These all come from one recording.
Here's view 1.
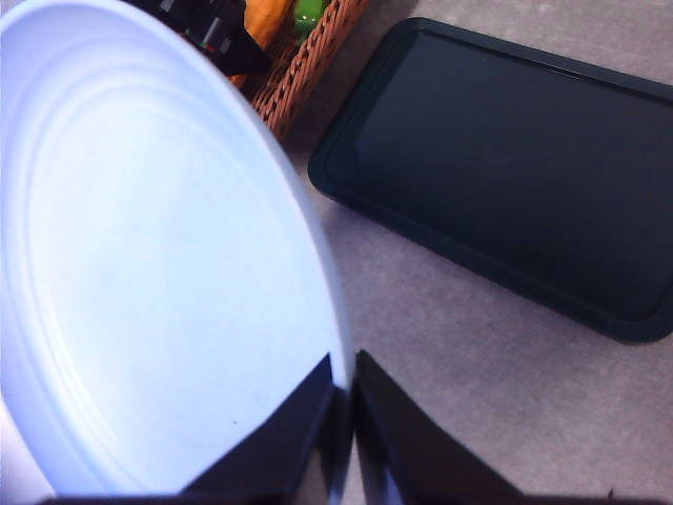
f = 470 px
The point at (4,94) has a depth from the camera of seventeen centimetres.
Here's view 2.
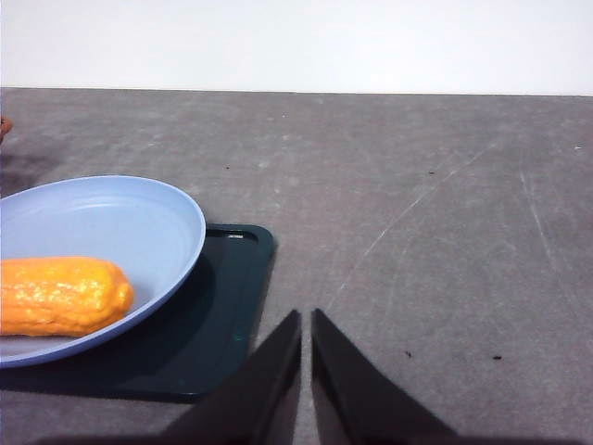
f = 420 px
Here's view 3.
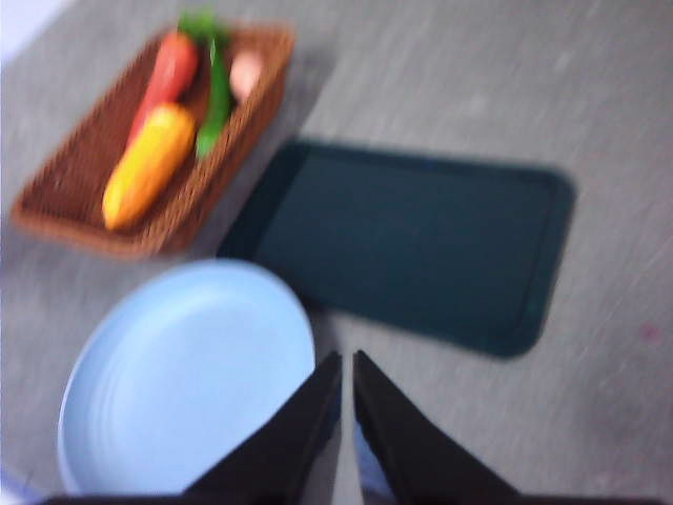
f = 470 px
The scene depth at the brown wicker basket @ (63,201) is forty-eight centimetres.
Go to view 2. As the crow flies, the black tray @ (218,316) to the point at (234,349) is three centimetres.
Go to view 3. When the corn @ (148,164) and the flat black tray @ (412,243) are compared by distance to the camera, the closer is the flat black tray.
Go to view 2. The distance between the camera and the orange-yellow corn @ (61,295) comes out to twenty-four centimetres.
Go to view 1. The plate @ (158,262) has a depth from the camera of sixteen centimetres.
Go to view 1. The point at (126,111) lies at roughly fifteen centimetres from the camera.
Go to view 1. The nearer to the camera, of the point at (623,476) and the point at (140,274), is the point at (140,274).
